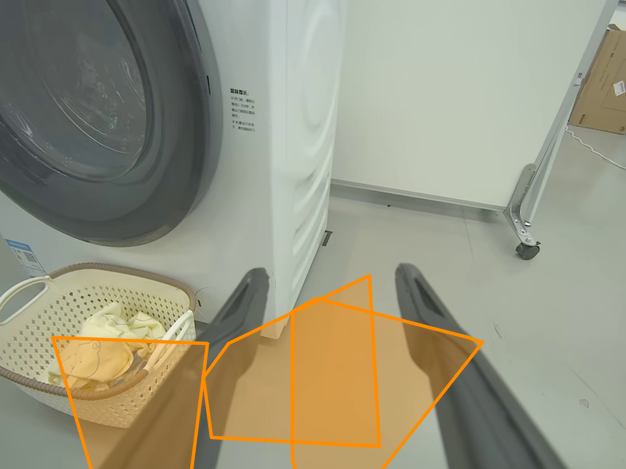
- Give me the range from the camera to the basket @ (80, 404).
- approximately 43.4 cm
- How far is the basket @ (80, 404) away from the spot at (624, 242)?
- approximately 150.0 cm
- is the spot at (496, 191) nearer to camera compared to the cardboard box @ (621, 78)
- yes
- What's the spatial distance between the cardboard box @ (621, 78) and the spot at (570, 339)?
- approximately 262.5 cm
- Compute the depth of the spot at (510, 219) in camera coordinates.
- approximately 99.1 cm
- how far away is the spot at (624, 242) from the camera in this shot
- approximately 102.1 cm
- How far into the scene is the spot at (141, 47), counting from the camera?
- approximately 35.8 cm
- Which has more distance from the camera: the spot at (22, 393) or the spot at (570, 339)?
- the spot at (570, 339)
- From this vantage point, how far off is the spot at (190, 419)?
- approximately 6.3 cm
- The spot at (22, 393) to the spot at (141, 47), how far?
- approximately 59.0 cm
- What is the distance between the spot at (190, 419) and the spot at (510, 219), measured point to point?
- approximately 113.6 cm
